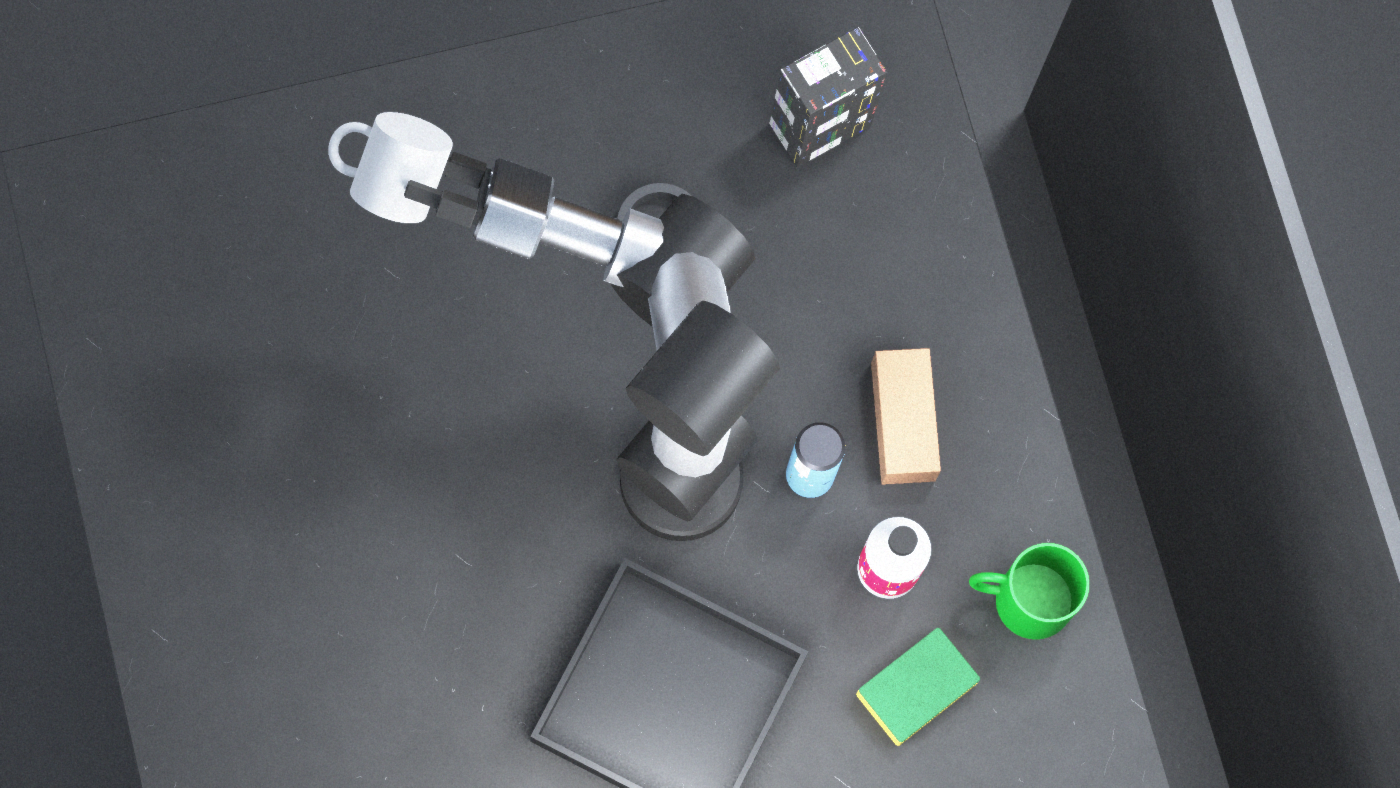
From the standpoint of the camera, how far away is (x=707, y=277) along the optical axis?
3.122m

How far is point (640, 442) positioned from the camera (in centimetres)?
329.0

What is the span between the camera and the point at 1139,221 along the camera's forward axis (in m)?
3.944

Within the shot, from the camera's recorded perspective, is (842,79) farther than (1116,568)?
No

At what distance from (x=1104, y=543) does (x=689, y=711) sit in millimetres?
1029

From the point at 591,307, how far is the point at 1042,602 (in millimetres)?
591

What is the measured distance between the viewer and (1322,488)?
346.3cm

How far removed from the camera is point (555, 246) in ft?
10.408

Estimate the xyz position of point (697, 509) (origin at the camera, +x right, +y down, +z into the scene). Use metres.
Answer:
(-0.003, 0.120, 3.299)

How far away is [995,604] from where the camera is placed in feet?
11.310

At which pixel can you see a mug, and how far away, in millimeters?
[394, 163], 3115 millimeters

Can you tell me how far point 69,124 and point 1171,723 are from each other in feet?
5.546

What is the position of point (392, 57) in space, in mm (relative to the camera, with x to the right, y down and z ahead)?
(-424, -464, 4378)

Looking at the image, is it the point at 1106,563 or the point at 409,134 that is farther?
the point at 1106,563

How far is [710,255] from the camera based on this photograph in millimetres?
3156

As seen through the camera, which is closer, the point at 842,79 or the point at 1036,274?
the point at 842,79

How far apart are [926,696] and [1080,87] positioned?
1.019 metres

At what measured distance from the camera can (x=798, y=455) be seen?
3.343m

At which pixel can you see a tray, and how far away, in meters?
(667, 689), 3.402 meters
